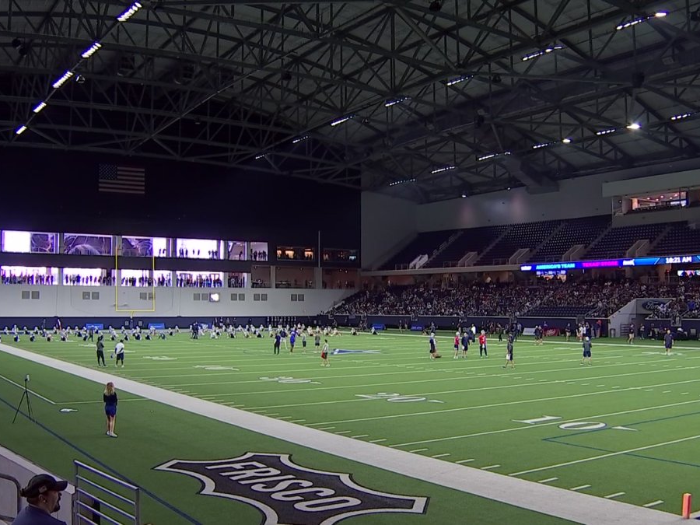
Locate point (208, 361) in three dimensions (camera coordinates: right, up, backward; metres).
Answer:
(-6.65, -4.65, -33.92)

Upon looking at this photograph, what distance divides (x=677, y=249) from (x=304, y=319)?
120 ft

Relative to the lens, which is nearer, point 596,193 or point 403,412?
point 403,412

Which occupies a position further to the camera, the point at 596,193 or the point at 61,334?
the point at 596,193

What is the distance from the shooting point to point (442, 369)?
30810 mm

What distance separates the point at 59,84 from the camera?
1482 inches

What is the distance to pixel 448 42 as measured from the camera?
42325 millimetres

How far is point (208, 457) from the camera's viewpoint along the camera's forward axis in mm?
13411

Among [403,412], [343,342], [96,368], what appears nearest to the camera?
[403,412]

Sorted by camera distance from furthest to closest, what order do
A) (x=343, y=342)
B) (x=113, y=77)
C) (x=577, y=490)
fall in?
(x=343, y=342) → (x=113, y=77) → (x=577, y=490)

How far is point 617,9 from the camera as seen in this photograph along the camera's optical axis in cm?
3104

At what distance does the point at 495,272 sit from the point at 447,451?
61919mm

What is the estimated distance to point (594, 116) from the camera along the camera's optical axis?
46751mm

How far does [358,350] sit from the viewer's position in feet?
135

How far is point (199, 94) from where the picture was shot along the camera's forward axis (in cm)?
5305

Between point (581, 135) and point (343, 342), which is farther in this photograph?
point (581, 135)

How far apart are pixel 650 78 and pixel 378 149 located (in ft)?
80.4

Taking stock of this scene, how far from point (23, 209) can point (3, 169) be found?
376 cm

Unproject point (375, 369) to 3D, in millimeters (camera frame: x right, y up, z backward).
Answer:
(1046, -4458, -30519)

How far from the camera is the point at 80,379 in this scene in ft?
84.9

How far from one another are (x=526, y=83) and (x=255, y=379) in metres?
28.2

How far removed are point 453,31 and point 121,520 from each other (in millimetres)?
33144

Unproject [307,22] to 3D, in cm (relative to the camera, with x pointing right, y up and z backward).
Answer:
(-193, 1092, -3298)
